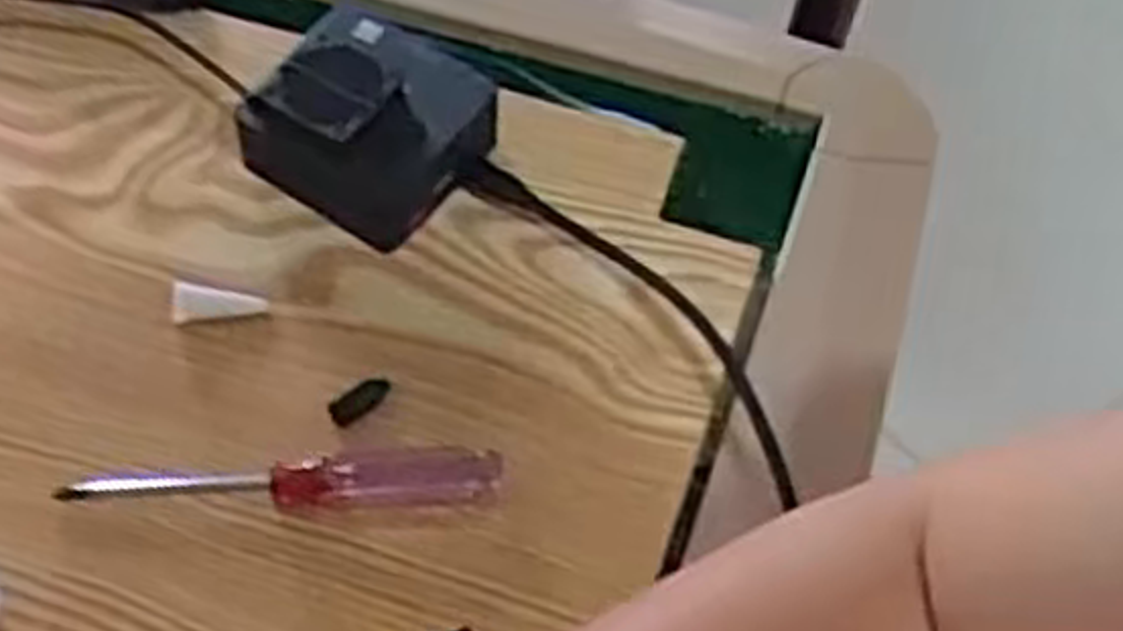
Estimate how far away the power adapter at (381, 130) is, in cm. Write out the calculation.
Edge pixels: (278, 64), (465, 186)
Physical span ≈ 8.5 cm
Apparent span = √((465 − 278)² + (186 − 64)²) = 223 px
Focal length ≈ 1530 px
Distance = focal length × physical span ÷ apparent span = 1530 × 8.5 ÷ 223 = 58.3 cm
